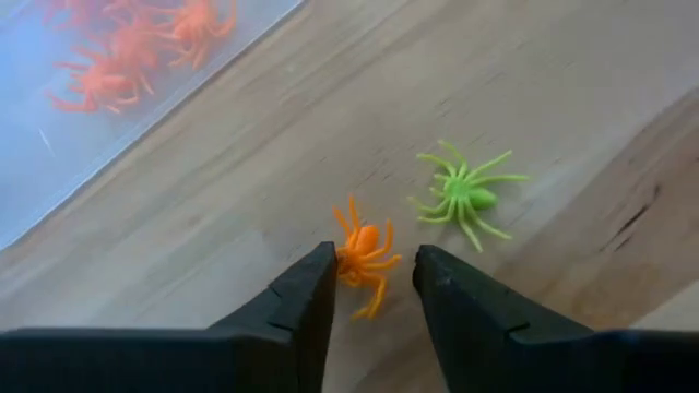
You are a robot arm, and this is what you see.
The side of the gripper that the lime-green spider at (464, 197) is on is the right.
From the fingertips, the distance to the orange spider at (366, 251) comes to 0.6 centimetres.
